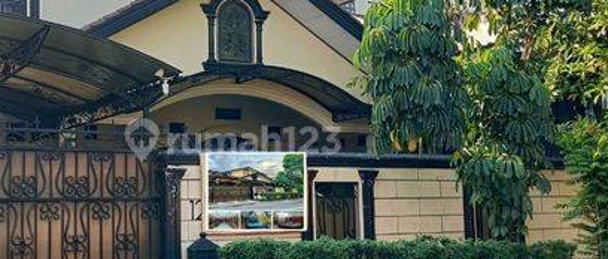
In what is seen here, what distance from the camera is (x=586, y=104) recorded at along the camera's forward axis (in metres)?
11.1

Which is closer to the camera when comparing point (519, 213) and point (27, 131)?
point (27, 131)

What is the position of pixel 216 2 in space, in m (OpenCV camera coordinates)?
(-1.44, -2.09, 12.65)

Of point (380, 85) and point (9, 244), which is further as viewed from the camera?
point (380, 85)

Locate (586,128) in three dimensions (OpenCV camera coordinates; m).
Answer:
(3.60, -0.01, 10.31)

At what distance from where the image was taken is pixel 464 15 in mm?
9992

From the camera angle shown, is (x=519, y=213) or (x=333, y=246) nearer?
(x=333, y=246)

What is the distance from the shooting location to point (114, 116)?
11091mm

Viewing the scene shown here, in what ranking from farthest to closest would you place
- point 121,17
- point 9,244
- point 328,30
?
point 328,30, point 121,17, point 9,244

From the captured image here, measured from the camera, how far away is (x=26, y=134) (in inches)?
309

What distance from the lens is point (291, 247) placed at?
25.1 feet

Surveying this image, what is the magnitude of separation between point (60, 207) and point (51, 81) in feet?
9.91

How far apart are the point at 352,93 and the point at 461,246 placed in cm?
584

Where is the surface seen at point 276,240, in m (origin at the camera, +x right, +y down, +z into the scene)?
(-0.30, 1.19, 8.25)

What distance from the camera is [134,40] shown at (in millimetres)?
11958

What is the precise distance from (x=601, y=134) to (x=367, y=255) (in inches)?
155

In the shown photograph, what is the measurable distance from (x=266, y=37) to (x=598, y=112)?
5.78 m

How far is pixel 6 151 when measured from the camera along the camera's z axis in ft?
24.7

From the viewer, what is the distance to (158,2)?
11.9 metres

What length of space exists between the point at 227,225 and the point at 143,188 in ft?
3.30

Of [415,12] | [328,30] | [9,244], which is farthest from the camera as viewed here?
[328,30]

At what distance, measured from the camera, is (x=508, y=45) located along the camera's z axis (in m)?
10.0

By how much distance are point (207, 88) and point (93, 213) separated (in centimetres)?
499
